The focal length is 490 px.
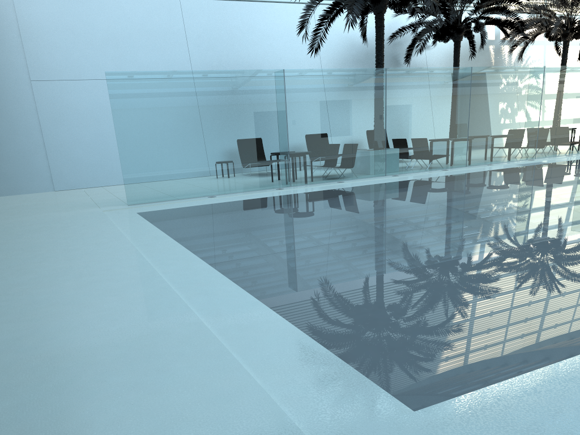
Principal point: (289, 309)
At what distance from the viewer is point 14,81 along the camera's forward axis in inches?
579

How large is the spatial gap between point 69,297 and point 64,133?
42.8ft

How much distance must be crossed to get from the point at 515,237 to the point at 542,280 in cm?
174

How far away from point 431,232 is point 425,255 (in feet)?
3.96

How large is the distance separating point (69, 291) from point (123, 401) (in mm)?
2478

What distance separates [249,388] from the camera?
8.83 feet

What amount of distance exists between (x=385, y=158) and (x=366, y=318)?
10.5m

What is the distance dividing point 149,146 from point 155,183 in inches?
30.8

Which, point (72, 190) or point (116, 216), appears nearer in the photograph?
point (116, 216)

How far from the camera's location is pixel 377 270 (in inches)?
192

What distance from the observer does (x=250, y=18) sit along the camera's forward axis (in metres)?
17.4

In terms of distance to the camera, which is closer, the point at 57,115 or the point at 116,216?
the point at 116,216

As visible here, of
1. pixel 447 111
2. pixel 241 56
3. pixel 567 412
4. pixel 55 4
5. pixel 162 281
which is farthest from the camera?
pixel 241 56

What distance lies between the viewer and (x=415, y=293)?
13.6ft

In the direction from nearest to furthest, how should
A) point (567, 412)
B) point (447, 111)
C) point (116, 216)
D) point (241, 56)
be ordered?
point (567, 412)
point (116, 216)
point (447, 111)
point (241, 56)

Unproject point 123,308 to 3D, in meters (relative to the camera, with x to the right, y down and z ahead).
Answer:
(-1.39, -0.01, 4.12)

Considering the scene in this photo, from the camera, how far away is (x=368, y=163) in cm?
1299

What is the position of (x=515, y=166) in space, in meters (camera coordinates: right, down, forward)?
(6.39, -4.03, 13.97)

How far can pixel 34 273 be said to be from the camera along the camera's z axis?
5468 millimetres

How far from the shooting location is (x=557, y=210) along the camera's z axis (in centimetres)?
727

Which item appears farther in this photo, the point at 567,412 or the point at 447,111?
the point at 447,111

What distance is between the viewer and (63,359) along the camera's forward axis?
3203 mm

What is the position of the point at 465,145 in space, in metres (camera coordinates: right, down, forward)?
(5.05, -4.70, 14.19)
